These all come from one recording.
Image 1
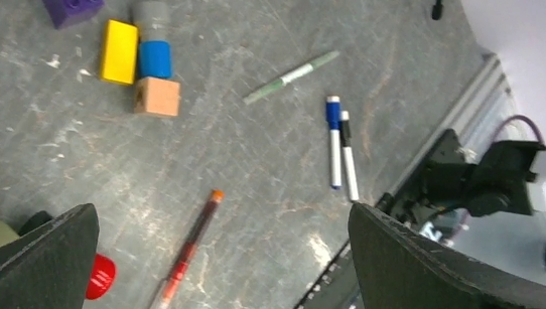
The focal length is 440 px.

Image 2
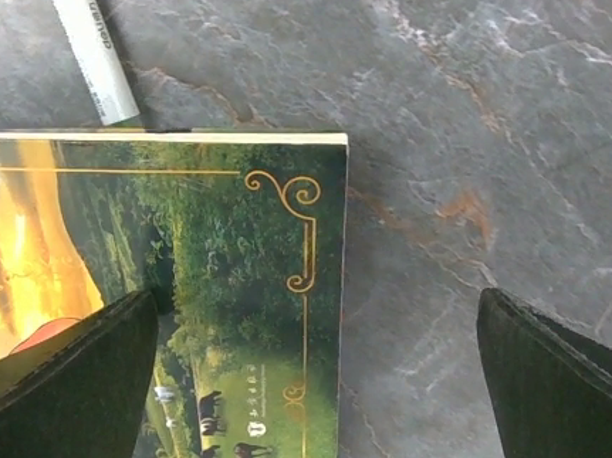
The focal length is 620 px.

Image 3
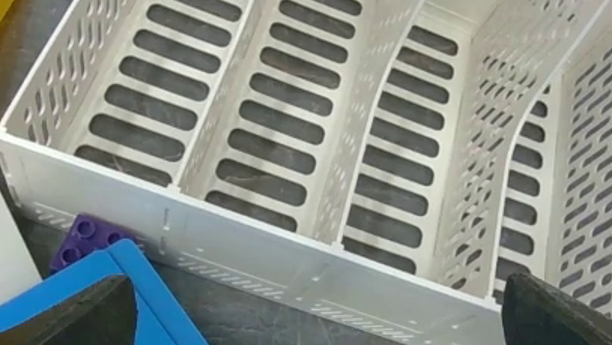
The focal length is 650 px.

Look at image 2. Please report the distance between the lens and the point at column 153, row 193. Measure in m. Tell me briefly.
Estimated at 0.131 m.
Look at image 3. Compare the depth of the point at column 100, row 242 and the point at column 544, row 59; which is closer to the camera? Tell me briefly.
Closer: the point at column 100, row 242
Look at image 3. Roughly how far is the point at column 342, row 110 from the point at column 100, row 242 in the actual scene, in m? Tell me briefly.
Roughly 0.190 m.
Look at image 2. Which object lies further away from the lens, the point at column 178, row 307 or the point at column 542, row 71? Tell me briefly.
That's the point at column 542, row 71.
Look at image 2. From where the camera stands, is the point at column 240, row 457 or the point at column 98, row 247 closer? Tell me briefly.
The point at column 98, row 247.
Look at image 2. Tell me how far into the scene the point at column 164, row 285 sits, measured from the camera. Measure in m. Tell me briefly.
I'd say 0.140 m.
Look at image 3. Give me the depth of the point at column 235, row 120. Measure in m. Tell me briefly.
The point at column 235, row 120 sits about 0.422 m away.
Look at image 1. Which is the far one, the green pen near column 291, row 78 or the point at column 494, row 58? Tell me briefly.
The point at column 494, row 58, I'd say.
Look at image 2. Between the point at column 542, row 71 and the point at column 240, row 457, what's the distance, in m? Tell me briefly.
Straight line: 0.131 m.
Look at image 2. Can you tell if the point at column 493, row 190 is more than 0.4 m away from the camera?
No.
